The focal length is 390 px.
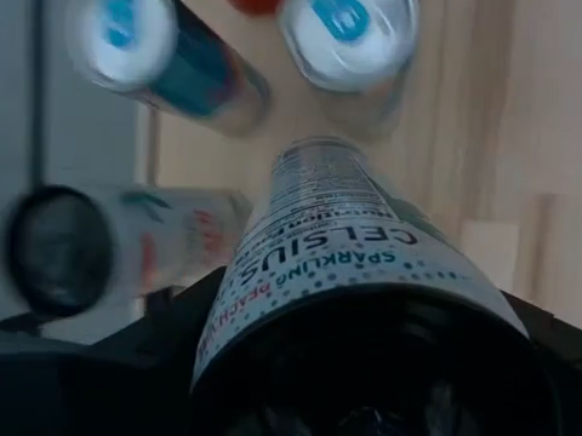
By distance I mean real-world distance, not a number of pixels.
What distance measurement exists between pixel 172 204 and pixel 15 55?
5.408 ft

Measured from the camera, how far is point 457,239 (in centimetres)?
30.8

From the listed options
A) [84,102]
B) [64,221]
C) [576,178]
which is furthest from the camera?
[84,102]

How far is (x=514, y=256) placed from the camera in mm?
297

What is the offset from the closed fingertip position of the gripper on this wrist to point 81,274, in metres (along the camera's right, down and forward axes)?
(-0.100, 0.002, 0.052)

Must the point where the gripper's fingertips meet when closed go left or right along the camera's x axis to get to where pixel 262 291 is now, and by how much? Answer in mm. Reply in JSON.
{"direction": "left", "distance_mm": 20}

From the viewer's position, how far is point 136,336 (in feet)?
0.218

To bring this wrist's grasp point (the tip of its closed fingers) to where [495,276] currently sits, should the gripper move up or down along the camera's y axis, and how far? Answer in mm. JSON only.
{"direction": "down", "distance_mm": 27}

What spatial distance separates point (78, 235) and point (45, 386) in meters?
0.139

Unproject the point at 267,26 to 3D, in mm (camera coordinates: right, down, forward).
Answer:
(-17, -143, 294)

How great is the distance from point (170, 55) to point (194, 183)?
0.496 ft

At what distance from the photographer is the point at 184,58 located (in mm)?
182

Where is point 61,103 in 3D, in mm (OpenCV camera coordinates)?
(-794, -397, 1398)

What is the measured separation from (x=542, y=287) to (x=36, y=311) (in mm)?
327

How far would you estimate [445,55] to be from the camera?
0.999ft

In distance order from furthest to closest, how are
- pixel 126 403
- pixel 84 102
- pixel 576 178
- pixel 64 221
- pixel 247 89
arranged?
1. pixel 84 102
2. pixel 576 178
3. pixel 247 89
4. pixel 64 221
5. pixel 126 403

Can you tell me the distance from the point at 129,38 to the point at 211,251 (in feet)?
0.380

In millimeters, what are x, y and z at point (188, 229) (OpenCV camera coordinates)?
(-52, 6, 203)

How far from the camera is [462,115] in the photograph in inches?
11.93

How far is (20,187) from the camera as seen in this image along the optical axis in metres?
1.457

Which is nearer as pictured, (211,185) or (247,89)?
(247,89)

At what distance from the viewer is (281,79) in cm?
29.4

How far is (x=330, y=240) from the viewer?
66 millimetres

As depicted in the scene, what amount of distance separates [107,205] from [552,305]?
0.315m

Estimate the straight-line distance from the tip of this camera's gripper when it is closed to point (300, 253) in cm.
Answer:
4.8

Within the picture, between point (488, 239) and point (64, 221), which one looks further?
point (488, 239)

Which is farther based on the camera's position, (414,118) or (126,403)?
(414,118)
